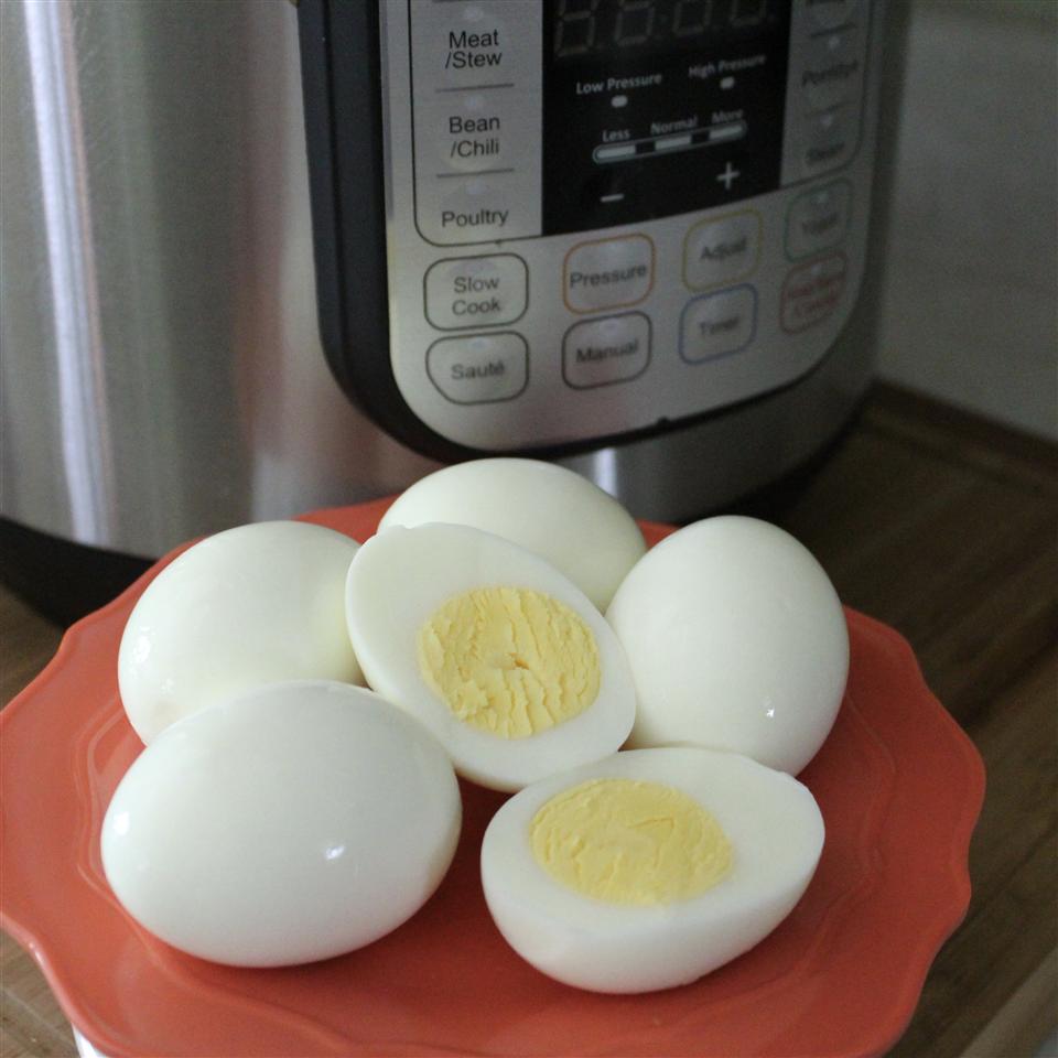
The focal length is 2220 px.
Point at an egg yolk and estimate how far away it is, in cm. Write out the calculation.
Position in the image: (630, 843)
Opposite edges: (529, 828), (730, 856)
Apparent span = sqrt((730 - 529)^2 + (856 - 828)^2) = 203 px
Real span ≈ 3.1 cm
Distance = focal length * real span / apparent span = 2220 * 3.1 / 203 = 33.9 cm
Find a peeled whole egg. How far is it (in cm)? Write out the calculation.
Position in the image: (283, 827)
Opposite edges: (105, 866), (455, 787)
Apparent span = sqrt((455 - 105)^2 + (866 - 787)^2) = 359 px
Real span ≈ 5.4 cm
Distance = focal length * real span / apparent span = 2220 * 5.4 / 359 = 33.4 cm
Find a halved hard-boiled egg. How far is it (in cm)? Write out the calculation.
Position in the image: (647, 866)
Opposite edges: (488, 899), (822, 830)
Apparent span = sqrt((822 - 488)^2 + (899 - 830)^2) = 341 px
Real span ≈ 5.2 cm
Distance = focal length * real span / apparent span = 2220 * 5.2 / 341 = 33.9 cm
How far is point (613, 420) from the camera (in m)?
0.446
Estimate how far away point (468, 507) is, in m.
0.397
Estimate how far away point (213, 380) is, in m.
0.416
